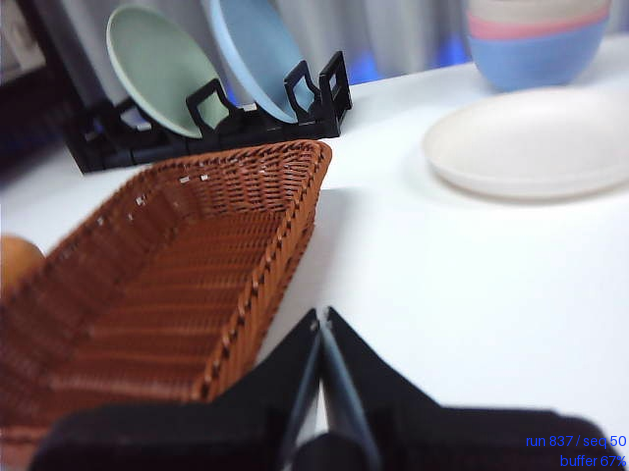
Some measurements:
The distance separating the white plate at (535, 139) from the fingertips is 38.5 cm.
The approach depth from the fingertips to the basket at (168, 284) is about 21.3 cm.
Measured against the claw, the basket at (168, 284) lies left.
